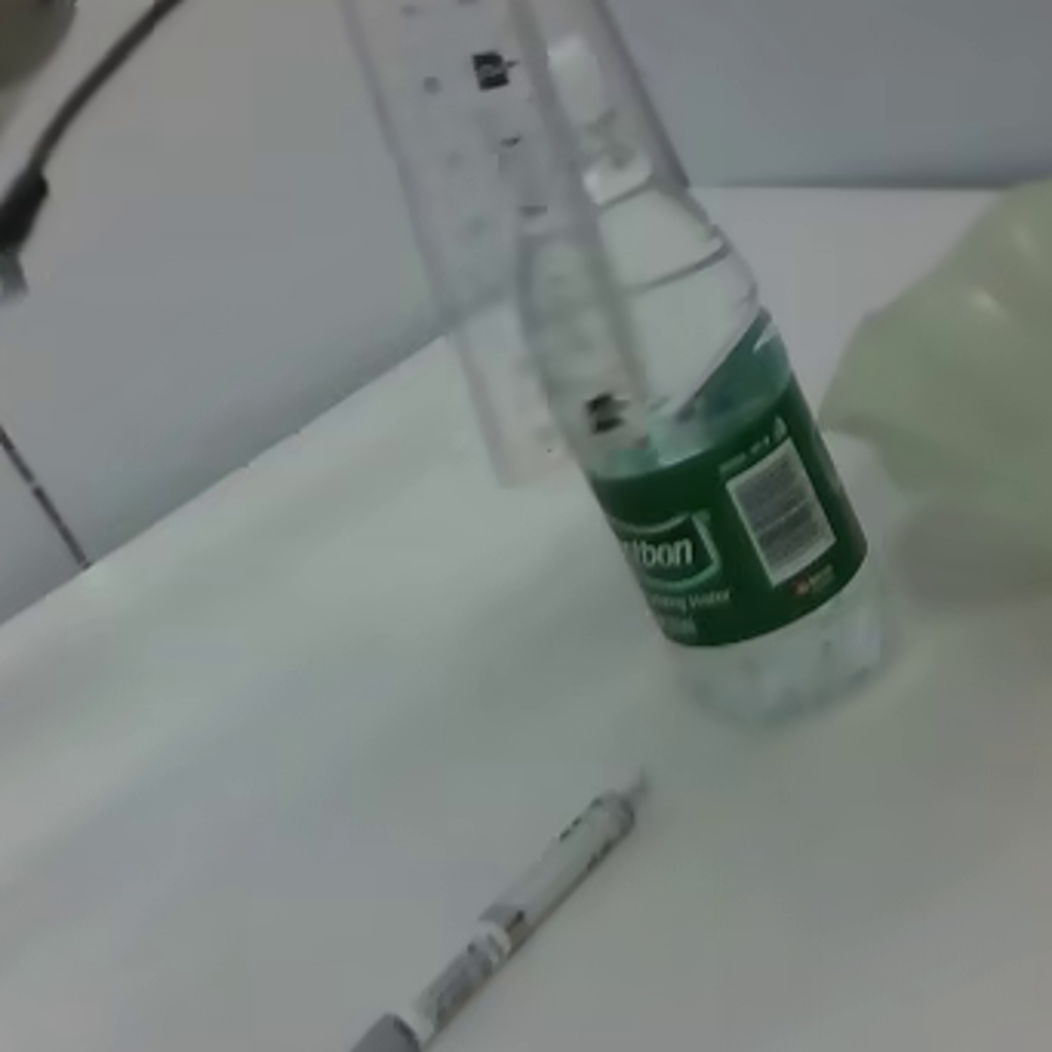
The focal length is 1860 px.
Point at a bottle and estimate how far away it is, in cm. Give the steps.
Pixel: (712, 475)
Endpoints: (568, 428), (775, 334)
Size in the image = √((775 - 568)² + (428 - 334)²) = 227 px
Real size ≈ 5.5 cm
Depth = focal length · real size / size in the image = 1860 · 5.5 / 227 = 45.1 cm
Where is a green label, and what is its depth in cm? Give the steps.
Pixel: (739, 536)
Endpoints: (638, 575), (836, 476)
Size in the image = √((836 - 638)² + (575 - 476)²) = 221 px
Real size ≈ 5.5 cm
Depth = focal length · real size / size in the image = 1860 · 5.5 / 221 = 46.3 cm
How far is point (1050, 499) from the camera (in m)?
0.432
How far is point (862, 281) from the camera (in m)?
0.720
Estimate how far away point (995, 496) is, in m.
0.443
